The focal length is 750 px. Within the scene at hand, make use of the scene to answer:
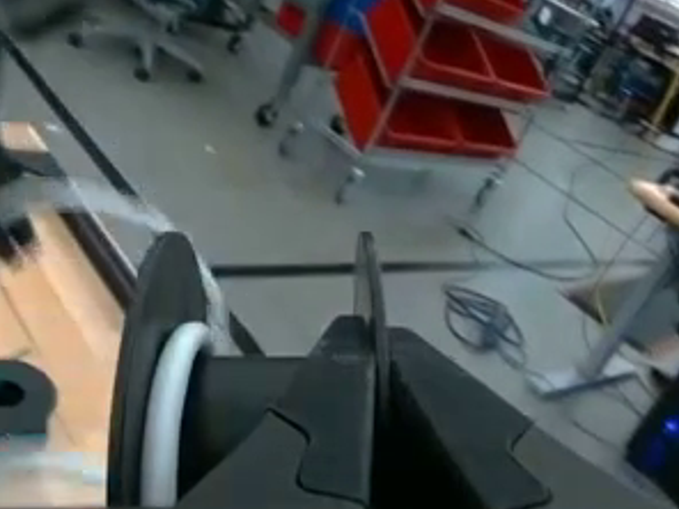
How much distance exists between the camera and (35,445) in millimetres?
508

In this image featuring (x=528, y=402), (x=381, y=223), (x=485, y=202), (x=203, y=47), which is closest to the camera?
(x=528, y=402)

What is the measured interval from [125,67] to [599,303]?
2.525 m

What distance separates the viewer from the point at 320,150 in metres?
3.718

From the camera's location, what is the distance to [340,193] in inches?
129.41

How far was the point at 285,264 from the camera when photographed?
2565 millimetres

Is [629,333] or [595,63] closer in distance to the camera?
[629,333]

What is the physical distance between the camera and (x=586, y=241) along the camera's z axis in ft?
13.859

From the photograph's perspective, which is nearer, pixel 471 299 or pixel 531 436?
pixel 531 436

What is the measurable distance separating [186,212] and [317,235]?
1.778 ft

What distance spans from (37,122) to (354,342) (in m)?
2.856

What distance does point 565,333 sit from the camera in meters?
3.091

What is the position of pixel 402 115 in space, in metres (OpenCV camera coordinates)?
(0.281, -0.628, 3.338)

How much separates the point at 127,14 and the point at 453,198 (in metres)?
2.024

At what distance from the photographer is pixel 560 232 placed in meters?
4.150

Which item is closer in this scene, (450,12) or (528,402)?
(528,402)

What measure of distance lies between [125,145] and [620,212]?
129.92 inches

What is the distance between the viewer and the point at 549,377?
8.759 ft

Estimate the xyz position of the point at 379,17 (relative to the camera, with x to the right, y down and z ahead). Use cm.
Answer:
(17.4, -104.3, 322.3)

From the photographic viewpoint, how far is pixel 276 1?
3.894 metres

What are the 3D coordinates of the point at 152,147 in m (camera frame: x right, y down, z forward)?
(-0.746, -0.426, 2.907)

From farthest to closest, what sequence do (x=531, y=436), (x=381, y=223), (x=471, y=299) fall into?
(x=381, y=223), (x=471, y=299), (x=531, y=436)

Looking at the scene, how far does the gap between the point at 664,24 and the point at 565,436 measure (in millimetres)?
3419
